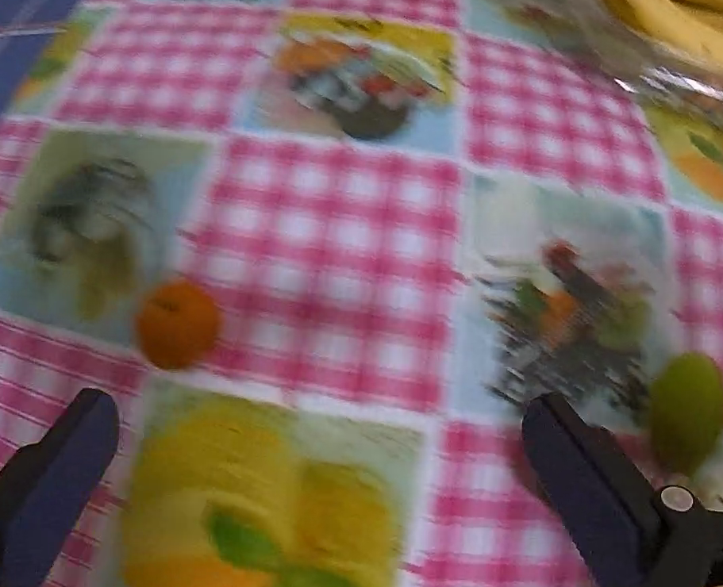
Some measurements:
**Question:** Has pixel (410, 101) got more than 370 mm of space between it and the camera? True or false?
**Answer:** false

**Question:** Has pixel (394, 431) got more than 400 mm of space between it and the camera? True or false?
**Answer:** false

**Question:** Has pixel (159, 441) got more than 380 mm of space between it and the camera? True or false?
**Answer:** false

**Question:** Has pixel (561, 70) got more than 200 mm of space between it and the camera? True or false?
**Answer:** true

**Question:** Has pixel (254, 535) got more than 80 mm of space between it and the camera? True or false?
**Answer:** true

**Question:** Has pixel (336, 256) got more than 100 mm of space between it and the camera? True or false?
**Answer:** true

